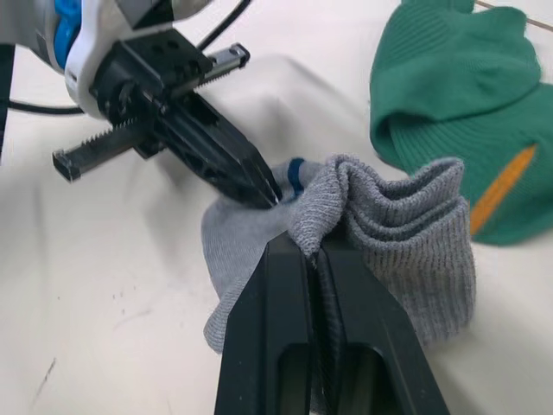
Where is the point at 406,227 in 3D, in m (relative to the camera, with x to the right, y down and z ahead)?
(0.035, 0.006, 0.092)

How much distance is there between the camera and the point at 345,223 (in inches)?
3.68

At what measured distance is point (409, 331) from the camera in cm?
6.3

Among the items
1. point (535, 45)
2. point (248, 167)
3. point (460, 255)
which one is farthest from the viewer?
point (535, 45)

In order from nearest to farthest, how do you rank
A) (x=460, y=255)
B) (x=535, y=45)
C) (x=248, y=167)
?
1. (x=460, y=255)
2. (x=248, y=167)
3. (x=535, y=45)

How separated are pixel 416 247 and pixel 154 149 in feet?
0.479

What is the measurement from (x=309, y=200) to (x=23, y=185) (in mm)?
251

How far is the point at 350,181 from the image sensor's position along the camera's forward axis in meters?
0.094

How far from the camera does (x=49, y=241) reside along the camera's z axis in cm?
21.5

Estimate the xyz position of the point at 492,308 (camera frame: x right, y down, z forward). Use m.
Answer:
(0.086, 0.041, 0.133)

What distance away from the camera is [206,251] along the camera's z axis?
18.0cm

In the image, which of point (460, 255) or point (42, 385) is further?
point (42, 385)

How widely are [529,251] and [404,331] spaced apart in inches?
4.75

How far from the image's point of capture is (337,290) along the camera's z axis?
0.068m

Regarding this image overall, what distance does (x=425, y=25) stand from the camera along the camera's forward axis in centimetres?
20.5

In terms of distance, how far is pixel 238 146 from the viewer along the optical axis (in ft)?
0.542

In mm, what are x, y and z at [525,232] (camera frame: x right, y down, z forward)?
(110, 12, 148)

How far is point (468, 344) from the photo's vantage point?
12.6 cm

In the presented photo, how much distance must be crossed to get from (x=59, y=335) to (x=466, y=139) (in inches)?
9.37

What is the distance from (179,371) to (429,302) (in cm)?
11.1

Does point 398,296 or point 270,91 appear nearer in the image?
point 398,296

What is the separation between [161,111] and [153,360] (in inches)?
4.60
